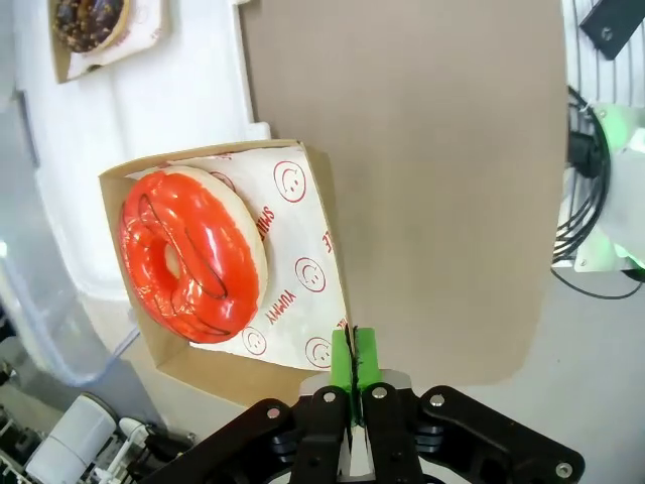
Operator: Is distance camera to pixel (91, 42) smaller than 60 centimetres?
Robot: Yes
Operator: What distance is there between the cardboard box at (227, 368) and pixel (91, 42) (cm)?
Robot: About 30.6 centimetres apart.
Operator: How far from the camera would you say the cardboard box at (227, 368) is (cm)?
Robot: Roughly 22.4 centimetres.
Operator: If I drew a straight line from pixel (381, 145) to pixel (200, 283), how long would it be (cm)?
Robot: My estimate is 19.6 centimetres.
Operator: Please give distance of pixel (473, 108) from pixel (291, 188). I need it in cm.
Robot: Roughly 19.1 centimetres.
